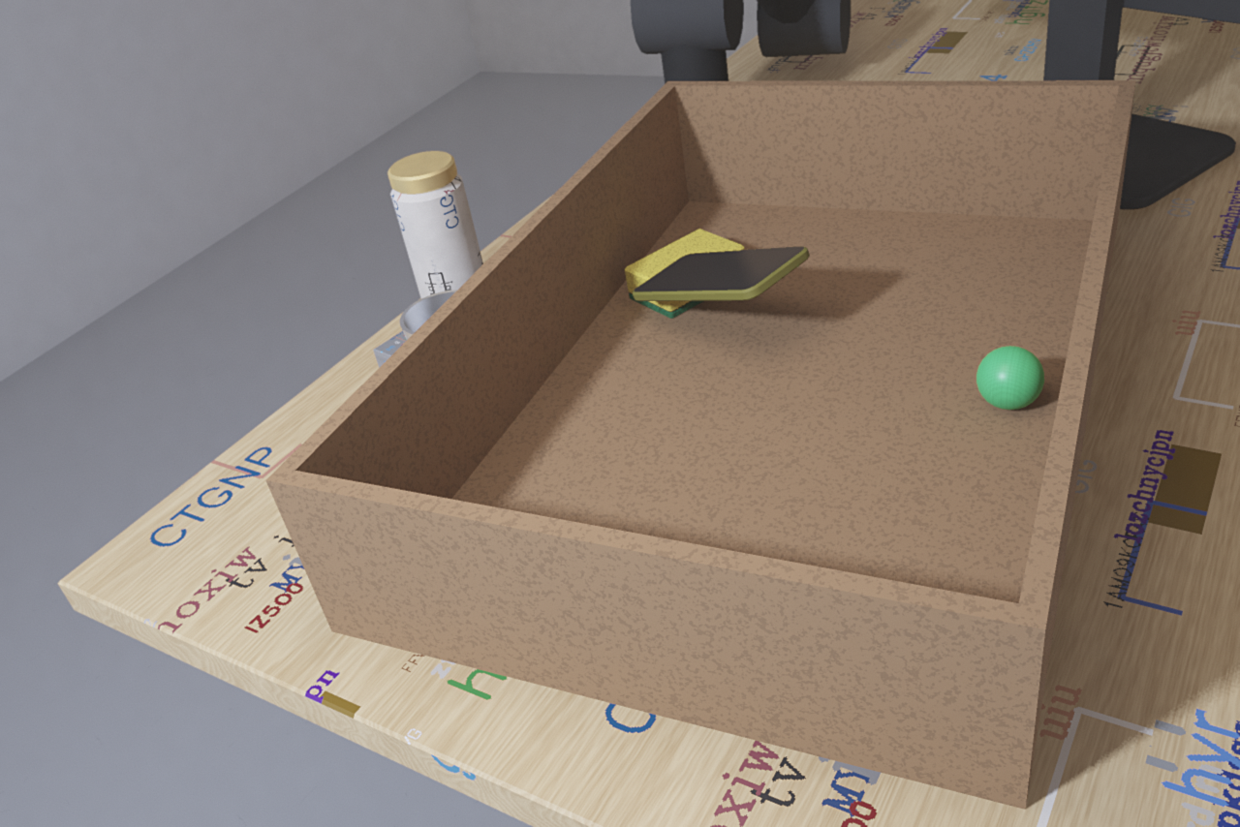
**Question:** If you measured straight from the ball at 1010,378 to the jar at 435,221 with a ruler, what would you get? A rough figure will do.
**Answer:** 46 centimetres

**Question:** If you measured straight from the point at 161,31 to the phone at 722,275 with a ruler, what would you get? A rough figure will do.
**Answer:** 273 centimetres

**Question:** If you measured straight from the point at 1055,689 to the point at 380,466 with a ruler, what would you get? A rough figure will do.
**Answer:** 40 centimetres

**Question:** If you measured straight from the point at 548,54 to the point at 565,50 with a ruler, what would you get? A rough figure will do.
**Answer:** 8 centimetres

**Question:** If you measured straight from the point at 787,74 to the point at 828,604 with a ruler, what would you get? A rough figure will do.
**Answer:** 100 centimetres

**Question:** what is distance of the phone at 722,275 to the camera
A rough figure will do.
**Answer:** 81 centimetres

